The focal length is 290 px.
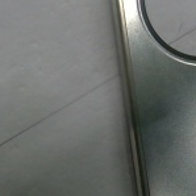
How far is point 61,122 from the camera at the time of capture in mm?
117

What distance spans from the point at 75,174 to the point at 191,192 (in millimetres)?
50

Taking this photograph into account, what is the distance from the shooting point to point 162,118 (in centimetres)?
12.2

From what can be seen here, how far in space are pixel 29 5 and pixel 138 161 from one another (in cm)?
7.9

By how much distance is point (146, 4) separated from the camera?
12.3cm

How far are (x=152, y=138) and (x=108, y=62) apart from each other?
0.037 metres

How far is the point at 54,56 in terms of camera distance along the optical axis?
118mm

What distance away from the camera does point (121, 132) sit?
12.0 centimetres

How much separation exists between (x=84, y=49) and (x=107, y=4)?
0.022 meters

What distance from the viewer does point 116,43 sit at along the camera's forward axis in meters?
0.121

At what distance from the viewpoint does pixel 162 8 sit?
0.124m

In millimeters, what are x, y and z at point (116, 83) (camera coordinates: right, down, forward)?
(8, -6, 120)

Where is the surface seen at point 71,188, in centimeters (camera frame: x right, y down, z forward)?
(-1.1, 3.7, 11.6)

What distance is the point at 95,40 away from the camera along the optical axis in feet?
0.393

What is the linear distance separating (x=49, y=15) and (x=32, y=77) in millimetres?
27

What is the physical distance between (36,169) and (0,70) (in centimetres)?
4.3

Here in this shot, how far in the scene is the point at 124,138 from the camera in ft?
0.393

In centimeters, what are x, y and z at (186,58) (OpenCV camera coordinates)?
(3.8, -1.7, 12.4)
